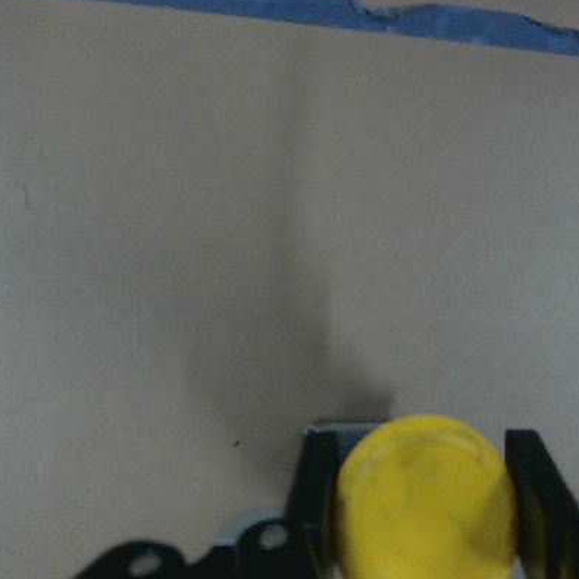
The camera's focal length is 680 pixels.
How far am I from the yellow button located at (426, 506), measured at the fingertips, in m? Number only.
0.021

